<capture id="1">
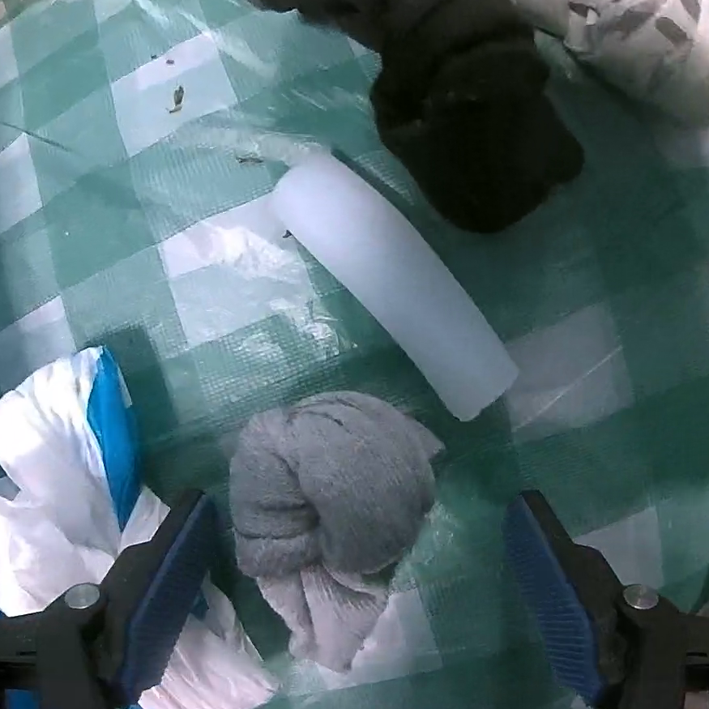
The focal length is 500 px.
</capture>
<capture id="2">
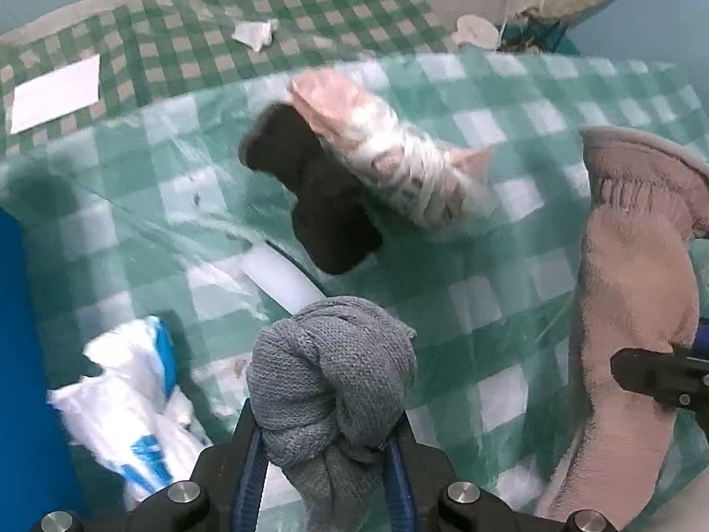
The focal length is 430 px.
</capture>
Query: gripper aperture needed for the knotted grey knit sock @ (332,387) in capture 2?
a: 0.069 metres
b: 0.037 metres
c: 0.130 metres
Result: b
